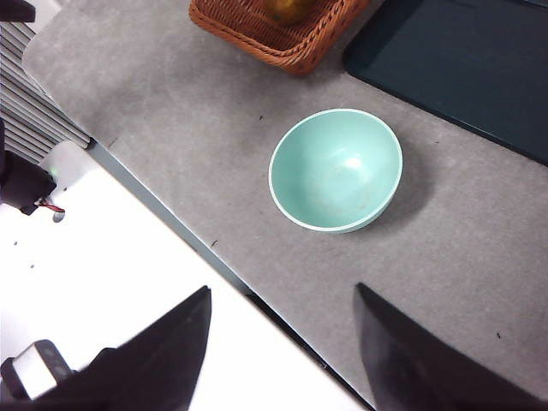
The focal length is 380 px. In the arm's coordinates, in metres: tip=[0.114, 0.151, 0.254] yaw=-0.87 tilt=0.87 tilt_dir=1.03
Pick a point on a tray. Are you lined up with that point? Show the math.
Tray: pixel (461, 64)
Going straight down, the gripper lands at: (379, 353)
Error right in the picture ≈ 0.110 m
Error up in the picture ≈ 0.273 m
Picture right, in the arm's axes = (cos(yaw), sin(yaw)) = (cos(-0.87), sin(-0.87)) = (0.645, -0.764)
Picture up, in the arm's axes = (-sin(yaw), cos(yaw)) = (0.764, 0.645)
Move = error right · picture right + error up · picture up = 0.110 · (0.645, -0.764) + 0.273 · (0.764, 0.645) = (0.280, 0.092) m
Target = tip + move = (0.114, 0.151) + (0.280, 0.092) = (0.394, 0.243) m
Length of the move = √(0.280² + 0.092²) = 0.295 m
Lined up (within 0.02 m)? 0.295 ≥ 0.02, so no
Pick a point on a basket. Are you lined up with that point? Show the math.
Basket: pixel (275, 30)
Going straight down, the gripper lands at: (379, 353)
Error right in the picture ≈ -0.087 m
Error up in the picture ≈ 0.379 m
Picture right, in the arm's axes = (cos(yaw), sin(yaw)) = (cos(-0.87), sin(-0.87)) = (0.645, -0.764)
Picture up, in the arm's axes = (-sin(yaw), cos(yaw)) = (0.764, 0.645)
Move = error right · picture right + error up · picture up = -0.087 · (0.645, -0.764) + 0.379 · (0.764, 0.645) = (0.233, 0.311) m
Target = tip + move = (0.114, 0.151) + (0.233, 0.311) = (0.347, 0.462) m
Length of the move = √(0.233² + 0.311²) = 0.389 m
Lined up (within 0.02 m)? 0.389 ≥ 0.02, so no
